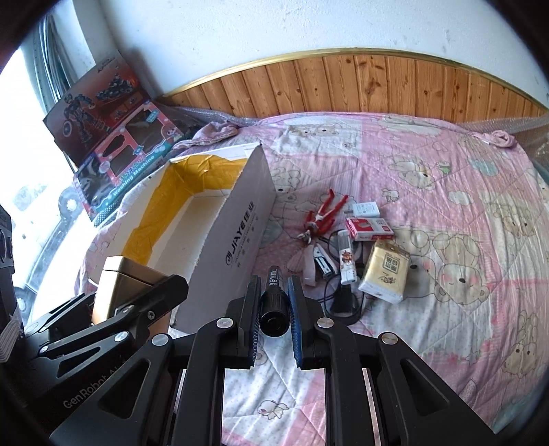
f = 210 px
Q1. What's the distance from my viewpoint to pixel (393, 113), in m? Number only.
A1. 0.509

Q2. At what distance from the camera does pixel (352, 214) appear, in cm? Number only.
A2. 34.2

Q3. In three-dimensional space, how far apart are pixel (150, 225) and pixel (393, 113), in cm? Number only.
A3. 73.0

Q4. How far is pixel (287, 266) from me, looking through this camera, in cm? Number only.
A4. 31.2

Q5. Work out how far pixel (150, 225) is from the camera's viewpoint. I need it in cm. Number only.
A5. 38.0

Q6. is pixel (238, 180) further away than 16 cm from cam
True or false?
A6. True.

